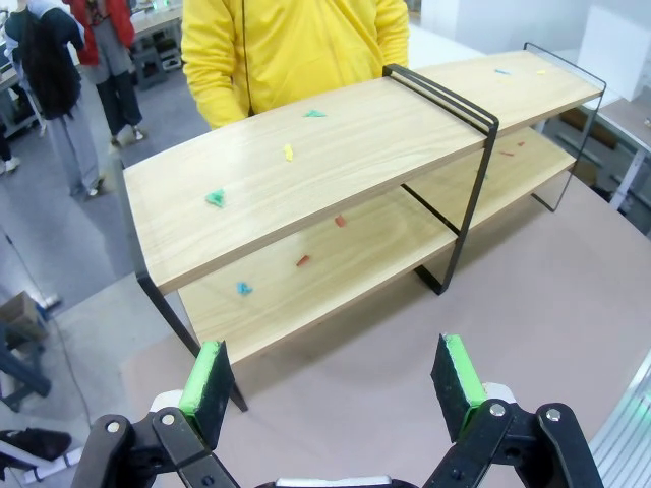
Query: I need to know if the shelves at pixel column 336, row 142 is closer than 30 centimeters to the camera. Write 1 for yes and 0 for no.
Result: 0
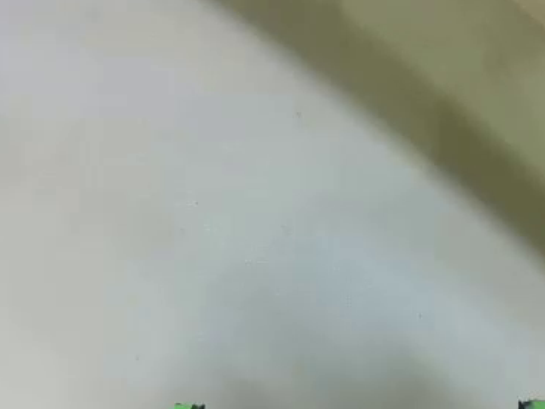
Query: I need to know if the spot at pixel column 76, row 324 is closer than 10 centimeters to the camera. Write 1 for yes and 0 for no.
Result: 0
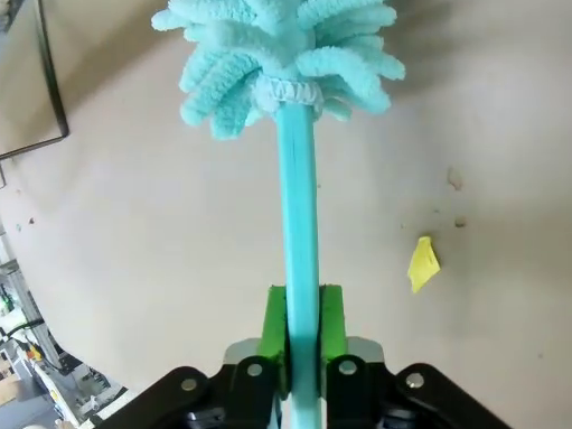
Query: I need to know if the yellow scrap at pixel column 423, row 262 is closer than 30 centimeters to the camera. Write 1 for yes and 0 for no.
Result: 1
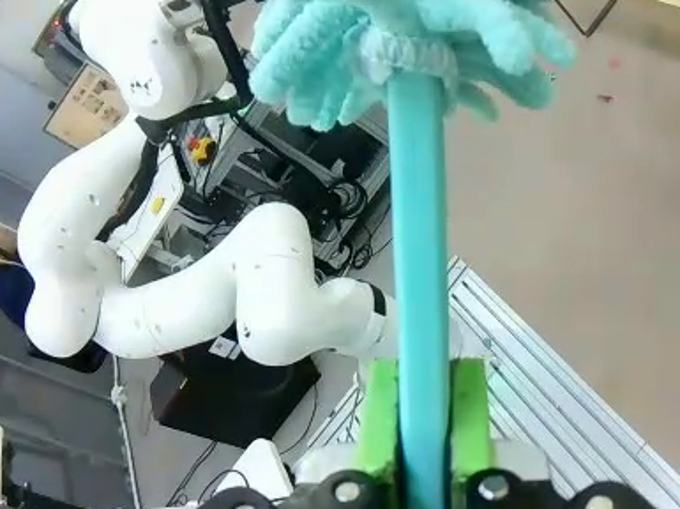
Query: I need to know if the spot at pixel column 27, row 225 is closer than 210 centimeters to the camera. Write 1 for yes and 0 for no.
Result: 1
